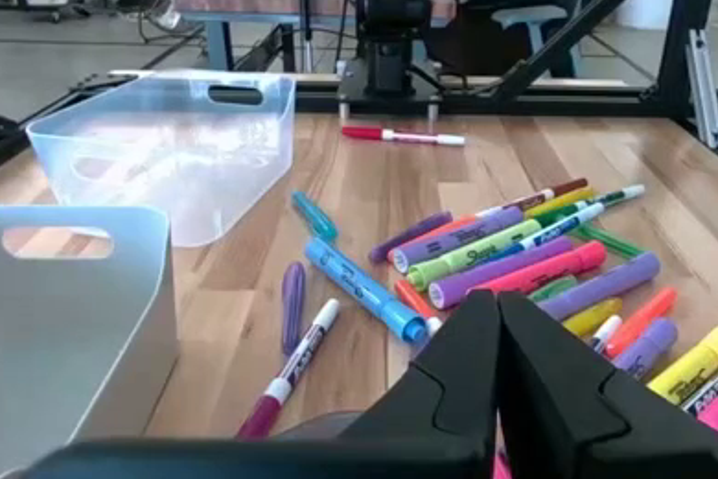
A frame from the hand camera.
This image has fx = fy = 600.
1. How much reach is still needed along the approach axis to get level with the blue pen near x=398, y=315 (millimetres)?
214mm
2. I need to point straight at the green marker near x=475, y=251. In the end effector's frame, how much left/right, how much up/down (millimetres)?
7mm to the right, 109mm down
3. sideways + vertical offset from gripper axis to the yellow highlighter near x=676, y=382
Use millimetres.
108mm to the right, 131mm down
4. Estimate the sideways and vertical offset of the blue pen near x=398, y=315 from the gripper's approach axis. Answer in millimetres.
41mm to the left, 118mm down
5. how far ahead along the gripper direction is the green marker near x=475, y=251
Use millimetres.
290mm
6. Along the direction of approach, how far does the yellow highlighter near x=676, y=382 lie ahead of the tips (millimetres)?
167mm
